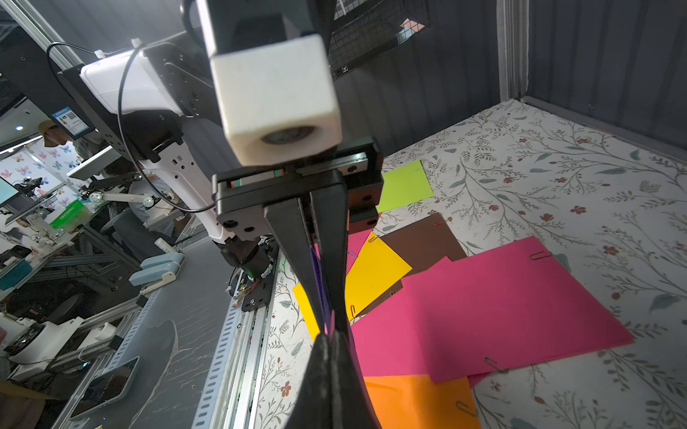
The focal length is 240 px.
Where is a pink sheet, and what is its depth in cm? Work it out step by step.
Position in the image: (504, 307)
Opposite edges: (500, 247), (526, 365)
Apparent size = √((526 - 500)² + (365 - 247)²) = 121 px
True size ≈ 15.3 cm
Depth = focal length × true size / apparent size = 240 × 15.3 / 121 = 30.3 cm
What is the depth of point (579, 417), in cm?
23.1
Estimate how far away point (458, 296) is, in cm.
35.3
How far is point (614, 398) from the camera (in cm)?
22.9
